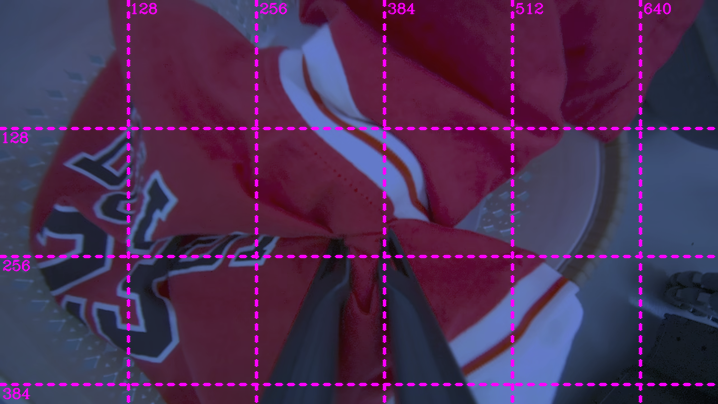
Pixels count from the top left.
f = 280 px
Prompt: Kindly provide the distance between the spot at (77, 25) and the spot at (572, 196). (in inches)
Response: 10.0 inches

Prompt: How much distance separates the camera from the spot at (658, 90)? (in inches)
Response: 10.7 inches

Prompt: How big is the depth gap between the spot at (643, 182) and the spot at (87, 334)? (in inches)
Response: 8.0 inches

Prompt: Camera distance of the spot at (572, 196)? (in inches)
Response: 5.5 inches

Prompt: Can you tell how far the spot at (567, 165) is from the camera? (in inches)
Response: 5.7 inches

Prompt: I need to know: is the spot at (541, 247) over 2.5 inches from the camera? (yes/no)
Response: Yes

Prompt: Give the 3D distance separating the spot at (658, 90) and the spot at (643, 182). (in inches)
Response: 4.9 inches

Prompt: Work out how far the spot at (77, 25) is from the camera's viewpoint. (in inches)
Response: 4.5 inches

